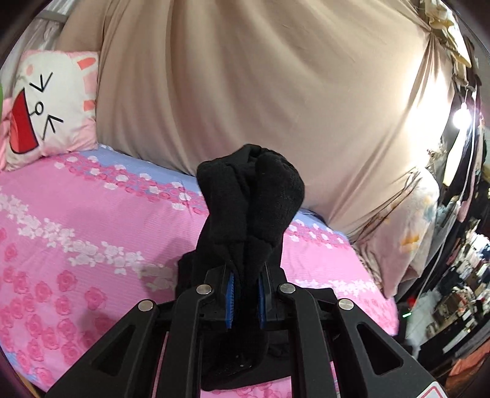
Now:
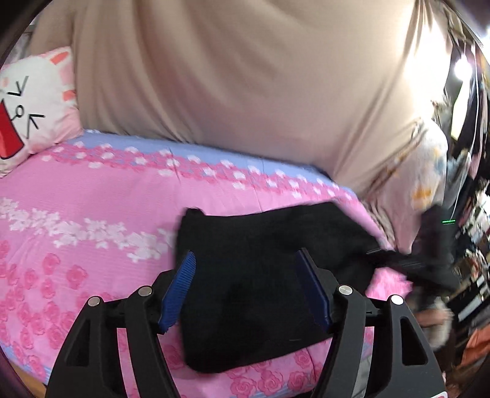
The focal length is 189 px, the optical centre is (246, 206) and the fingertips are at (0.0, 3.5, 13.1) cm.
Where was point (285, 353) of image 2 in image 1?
[284, 376]
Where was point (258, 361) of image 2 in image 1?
[262, 381]
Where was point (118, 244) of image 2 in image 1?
[136, 272]
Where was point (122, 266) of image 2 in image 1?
[141, 294]
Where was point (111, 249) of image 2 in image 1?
[130, 276]
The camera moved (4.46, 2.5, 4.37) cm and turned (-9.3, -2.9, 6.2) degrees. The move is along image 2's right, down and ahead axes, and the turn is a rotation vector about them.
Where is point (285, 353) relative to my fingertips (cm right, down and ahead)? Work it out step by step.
Same point in image 1: (284, 376)
Lens distortion: too large to triangulate
Estimated depth ≈ 19.3 cm
Right of the camera ≈ 5.3 cm
Down from the camera ≈ 19.7 cm
From the fingertips = (right, down, depth) - fingertips = (5.3, 19.7, 19.3) - (0.0, 3.5, 13.1) = (5.3, 16.2, 6.2) cm
Between the fingers? no
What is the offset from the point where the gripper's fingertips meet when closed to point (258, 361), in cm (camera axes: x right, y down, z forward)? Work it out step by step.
Same point in image 1: (262, 381)
Lens distortion: too large to triangulate
Estimated depth ≈ 18.0 cm
Right of the camera ≈ 1.6 cm
Down from the camera ≈ 19.7 cm
From the fingertips = (right, down, depth) - fingertips = (1.6, 19.7, 18.0) - (0.0, 3.5, 13.1) = (1.6, 16.2, 4.9) cm
Between the fingers? no
